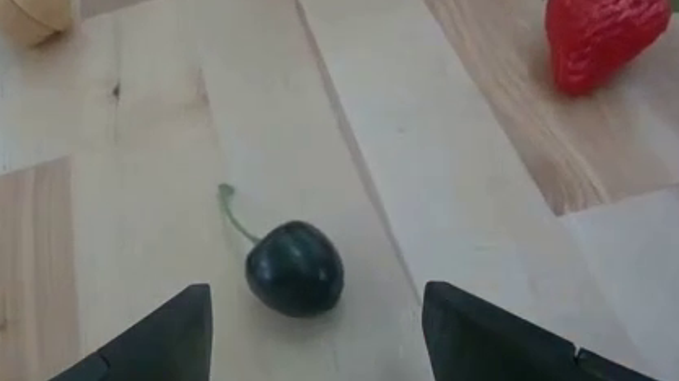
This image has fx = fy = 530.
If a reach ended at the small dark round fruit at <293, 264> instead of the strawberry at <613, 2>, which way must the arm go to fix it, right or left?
right
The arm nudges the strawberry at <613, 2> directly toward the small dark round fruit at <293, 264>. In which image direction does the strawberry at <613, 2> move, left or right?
left
